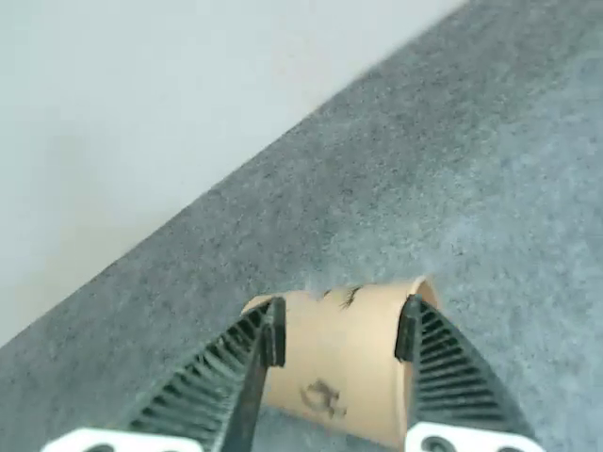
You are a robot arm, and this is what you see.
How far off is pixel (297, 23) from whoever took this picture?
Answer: 40.2 cm
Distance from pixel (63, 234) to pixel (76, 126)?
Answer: 9.9 cm
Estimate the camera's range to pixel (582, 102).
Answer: 32.7 cm
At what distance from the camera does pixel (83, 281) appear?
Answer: 40.9 cm
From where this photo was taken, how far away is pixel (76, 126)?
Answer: 33.4 cm
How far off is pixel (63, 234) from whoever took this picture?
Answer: 37.3 cm
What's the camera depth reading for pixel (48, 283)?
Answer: 38.9 cm
